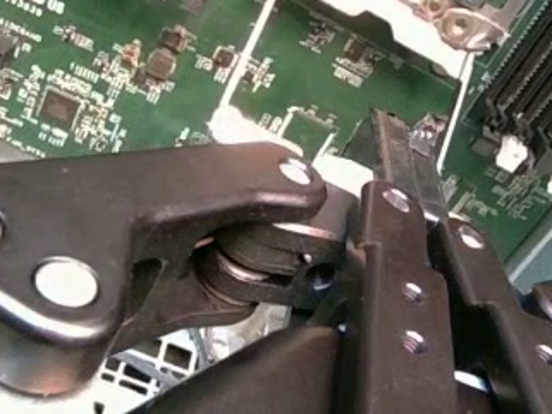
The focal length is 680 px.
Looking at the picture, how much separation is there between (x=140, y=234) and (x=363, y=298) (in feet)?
0.10

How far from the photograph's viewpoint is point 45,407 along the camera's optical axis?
0.232 feet

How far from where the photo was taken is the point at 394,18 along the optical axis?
0.19 meters

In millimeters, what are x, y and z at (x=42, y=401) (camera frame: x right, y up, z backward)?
(-23, -20, -71)

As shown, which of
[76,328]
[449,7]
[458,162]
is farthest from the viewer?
[458,162]

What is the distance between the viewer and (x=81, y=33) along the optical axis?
0.21 m

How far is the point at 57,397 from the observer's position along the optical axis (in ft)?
0.24

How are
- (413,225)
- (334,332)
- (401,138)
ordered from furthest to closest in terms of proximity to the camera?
(401,138) > (413,225) > (334,332)

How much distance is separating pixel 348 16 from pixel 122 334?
0.14 metres

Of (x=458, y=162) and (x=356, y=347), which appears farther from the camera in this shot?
(x=458, y=162)

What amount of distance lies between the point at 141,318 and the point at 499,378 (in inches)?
1.99

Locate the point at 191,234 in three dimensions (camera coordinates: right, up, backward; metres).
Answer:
(-0.012, -0.004, -0.097)

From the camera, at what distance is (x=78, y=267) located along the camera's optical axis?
0.242 ft

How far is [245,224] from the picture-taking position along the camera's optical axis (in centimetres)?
10.6

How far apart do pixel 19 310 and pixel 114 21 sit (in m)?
0.16

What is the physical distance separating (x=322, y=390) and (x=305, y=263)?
0.124 feet

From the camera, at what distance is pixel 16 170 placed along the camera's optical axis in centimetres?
8.3

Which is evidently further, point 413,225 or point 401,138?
point 401,138

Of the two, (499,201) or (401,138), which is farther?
(499,201)

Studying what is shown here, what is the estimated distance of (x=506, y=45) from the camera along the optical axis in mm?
203

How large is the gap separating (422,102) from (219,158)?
0.408ft

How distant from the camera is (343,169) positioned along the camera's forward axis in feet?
0.45

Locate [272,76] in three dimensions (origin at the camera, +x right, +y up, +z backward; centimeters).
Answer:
(-0.1, 4.1, -21.5)
